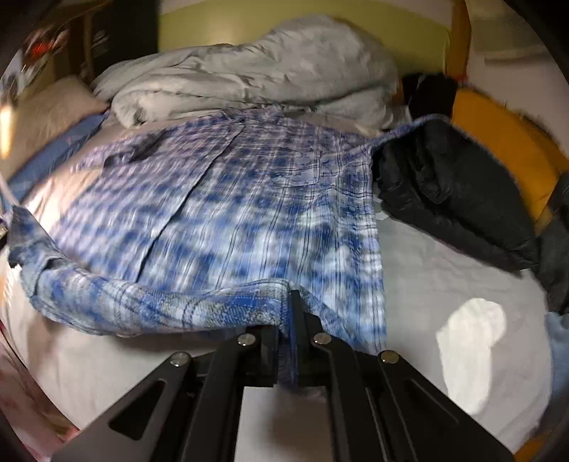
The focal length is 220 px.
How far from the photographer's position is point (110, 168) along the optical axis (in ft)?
1.266

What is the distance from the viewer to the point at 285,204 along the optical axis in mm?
270

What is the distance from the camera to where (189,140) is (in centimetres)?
45.3

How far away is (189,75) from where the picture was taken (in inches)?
20.65

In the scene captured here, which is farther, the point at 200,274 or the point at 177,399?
the point at 200,274

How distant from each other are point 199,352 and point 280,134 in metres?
0.446

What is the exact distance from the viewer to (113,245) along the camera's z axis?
230 millimetres

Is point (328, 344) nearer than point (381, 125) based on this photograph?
Yes

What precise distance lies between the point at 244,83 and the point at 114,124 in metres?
0.657

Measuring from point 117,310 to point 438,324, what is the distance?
0.274 meters

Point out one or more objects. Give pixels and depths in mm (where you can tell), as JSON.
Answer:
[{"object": "dark jacket", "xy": [452, 191], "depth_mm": 182}, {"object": "raised hem", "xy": [142, 305], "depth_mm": 116}, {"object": "white sock", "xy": [473, 340]}]

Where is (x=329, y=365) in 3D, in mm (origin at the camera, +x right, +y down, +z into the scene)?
(16, 44, 66)

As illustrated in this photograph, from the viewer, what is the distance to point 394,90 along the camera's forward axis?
0.497 m

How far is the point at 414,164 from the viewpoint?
226 mm

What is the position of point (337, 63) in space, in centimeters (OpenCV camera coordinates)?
(15.1, -49.0, 44.4)

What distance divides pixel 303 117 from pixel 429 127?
41.0cm

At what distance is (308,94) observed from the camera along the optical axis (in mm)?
517

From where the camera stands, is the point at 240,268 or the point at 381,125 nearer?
the point at 240,268
